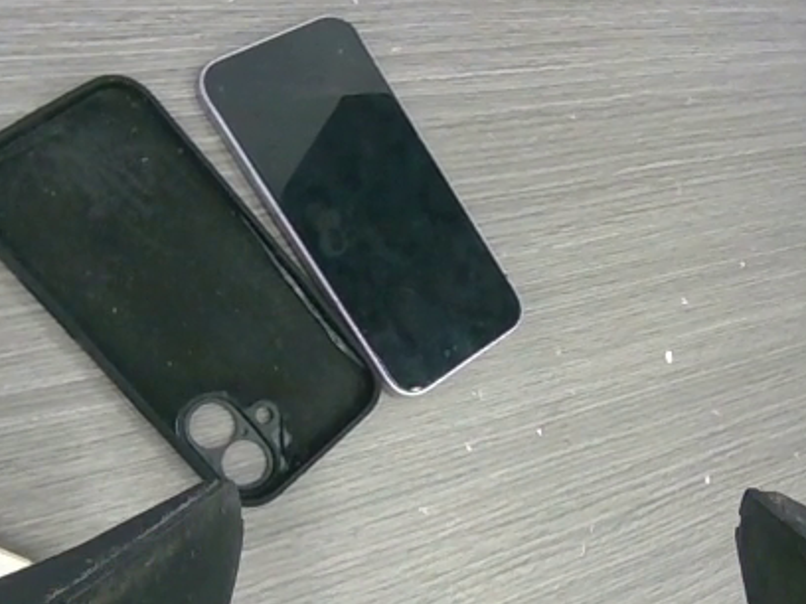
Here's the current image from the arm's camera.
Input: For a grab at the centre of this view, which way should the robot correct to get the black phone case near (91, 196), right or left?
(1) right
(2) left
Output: 2
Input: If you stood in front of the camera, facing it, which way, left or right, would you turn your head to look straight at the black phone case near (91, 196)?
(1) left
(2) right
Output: 2
